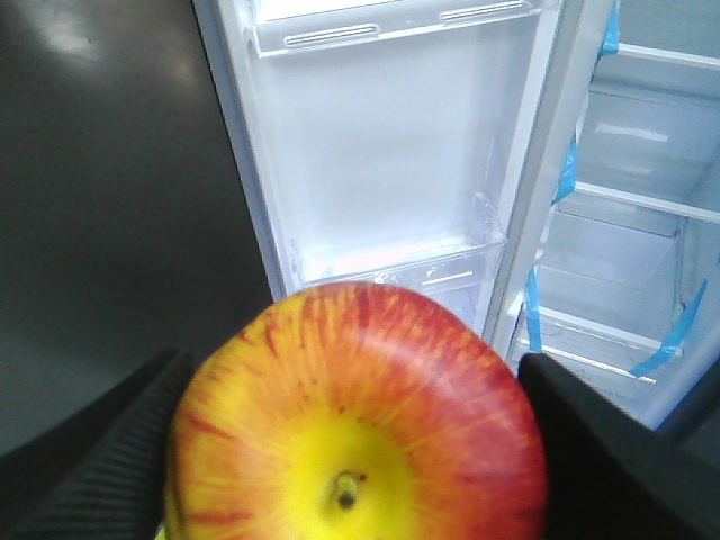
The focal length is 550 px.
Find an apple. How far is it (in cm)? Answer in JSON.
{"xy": [361, 384], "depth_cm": 9.4}
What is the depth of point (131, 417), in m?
0.086
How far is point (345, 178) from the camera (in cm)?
67.1
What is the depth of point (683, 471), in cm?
7.5
